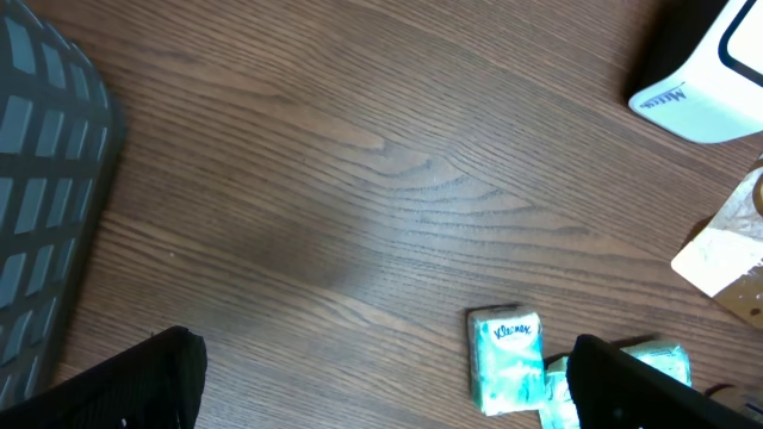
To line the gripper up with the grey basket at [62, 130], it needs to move 15.4 centimetres left.
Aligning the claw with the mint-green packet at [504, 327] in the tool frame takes 9.1 centimetres right and 12.8 centimetres down.
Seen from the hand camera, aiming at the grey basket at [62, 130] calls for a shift up.
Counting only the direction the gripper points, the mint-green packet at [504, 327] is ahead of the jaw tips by 15.1 centimetres.
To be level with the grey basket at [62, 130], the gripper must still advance 11.3 centimetres.
